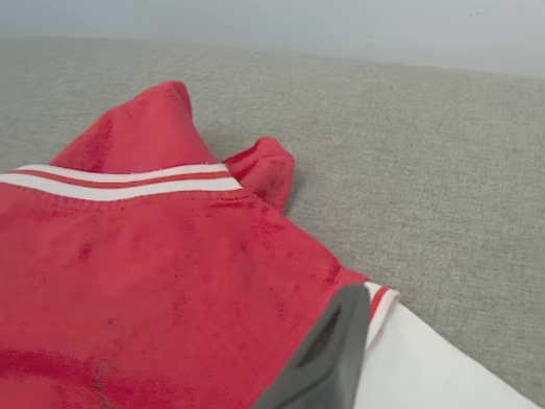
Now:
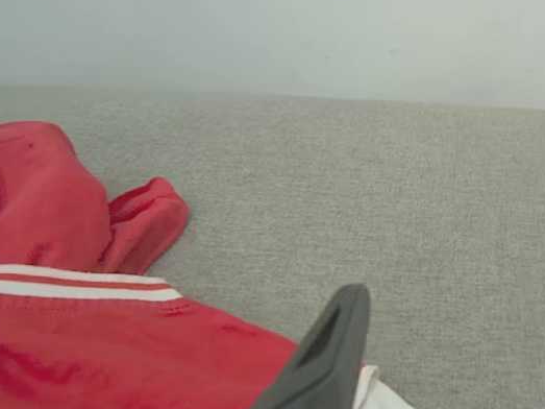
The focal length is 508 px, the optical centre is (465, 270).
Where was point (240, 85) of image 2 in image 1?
[321, 46]
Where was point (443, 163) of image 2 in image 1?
[529, 143]
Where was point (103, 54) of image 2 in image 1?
[192, 10]
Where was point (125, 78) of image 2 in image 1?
[212, 35]
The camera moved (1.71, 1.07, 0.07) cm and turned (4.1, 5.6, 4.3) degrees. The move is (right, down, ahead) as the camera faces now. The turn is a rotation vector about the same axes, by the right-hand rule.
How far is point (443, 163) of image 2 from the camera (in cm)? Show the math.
Match in image 1: (529, 143)
Lens distortion: small
Without the rotation = (529, 143) rotated by (-4.1, -5.6, -4.3) degrees = (470, 179)
Parallax in x = 470 − 443 = 27 px
Pixels from centre = 470 − 465 = 5 px
Depth = (focal length × move right − pixels from centre × move ahead) ÷ parallax = (508 × 1.71 − 5 × 0.07) ÷ 27 = (868.68 − 0.35) ÷ 27 = 868.33 ÷ 27 = 32.2 cm
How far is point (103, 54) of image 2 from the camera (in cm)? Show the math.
Match in image 1: (192, 10)
Lens distortion: too large to triangulate
Depth by eye ≈ 52.6 cm
